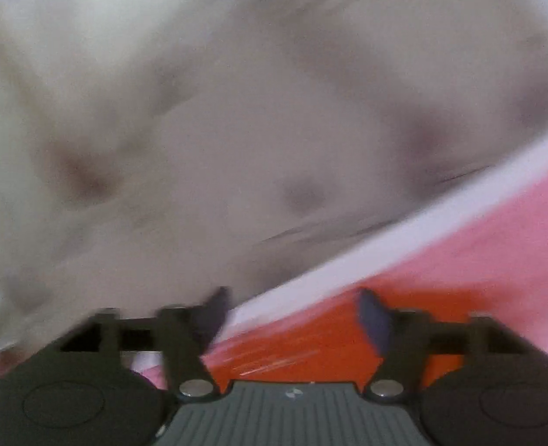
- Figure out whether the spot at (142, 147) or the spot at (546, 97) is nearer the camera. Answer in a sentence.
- Between the spot at (546, 97) and the spot at (142, 147), the one closer to the camera is the spot at (546, 97).
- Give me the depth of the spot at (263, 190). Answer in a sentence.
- The photo places the spot at (263, 190) at a depth of 16.6 inches.
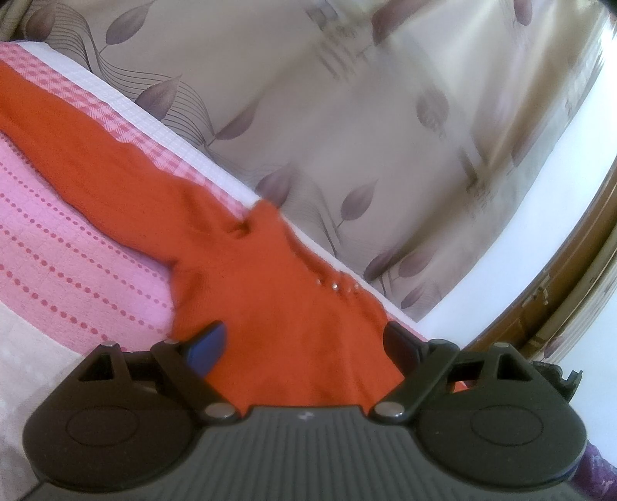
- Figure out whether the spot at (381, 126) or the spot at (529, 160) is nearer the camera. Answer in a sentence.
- Between the spot at (529, 160) and the spot at (381, 126), the one closer to the camera is the spot at (381, 126).
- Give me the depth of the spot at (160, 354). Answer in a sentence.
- The photo places the spot at (160, 354) at a depth of 3.3 inches.
